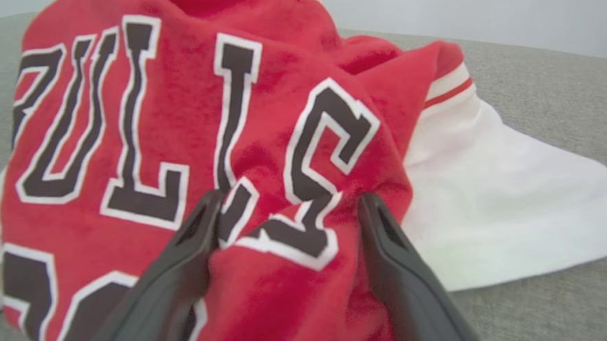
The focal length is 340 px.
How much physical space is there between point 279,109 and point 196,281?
50 mm

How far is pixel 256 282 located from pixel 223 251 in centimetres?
1.3

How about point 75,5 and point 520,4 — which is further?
point 520,4

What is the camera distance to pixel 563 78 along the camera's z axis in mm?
224

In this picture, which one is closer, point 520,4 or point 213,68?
point 213,68

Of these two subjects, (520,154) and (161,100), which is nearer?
(161,100)

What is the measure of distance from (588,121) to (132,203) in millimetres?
226

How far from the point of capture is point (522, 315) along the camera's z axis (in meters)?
0.108

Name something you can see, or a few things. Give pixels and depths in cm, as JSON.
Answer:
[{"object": "jersey", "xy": [132, 111], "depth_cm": 9.8}]

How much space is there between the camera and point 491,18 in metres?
0.446

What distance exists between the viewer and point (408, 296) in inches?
2.88

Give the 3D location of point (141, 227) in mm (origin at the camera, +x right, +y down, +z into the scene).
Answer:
(-45, 16, 93)

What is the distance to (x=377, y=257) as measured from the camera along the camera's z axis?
0.084 meters

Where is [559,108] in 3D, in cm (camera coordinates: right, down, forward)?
(14.7, -3.5, 19.2)

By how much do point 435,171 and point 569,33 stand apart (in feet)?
1.537

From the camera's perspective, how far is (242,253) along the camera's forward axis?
78 mm

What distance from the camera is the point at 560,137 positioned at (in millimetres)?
171

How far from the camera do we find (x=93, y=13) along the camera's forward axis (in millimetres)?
111
